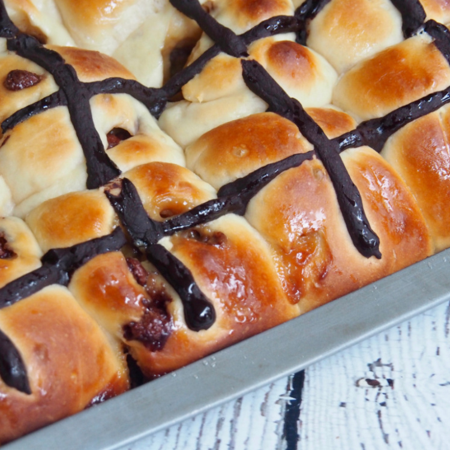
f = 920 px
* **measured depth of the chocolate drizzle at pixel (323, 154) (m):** 0.284
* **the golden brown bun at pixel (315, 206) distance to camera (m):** 0.278
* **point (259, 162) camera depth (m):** 0.282
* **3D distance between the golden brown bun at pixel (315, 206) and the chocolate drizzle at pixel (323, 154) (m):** 0.017
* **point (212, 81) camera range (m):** 0.310
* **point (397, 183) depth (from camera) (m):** 0.293
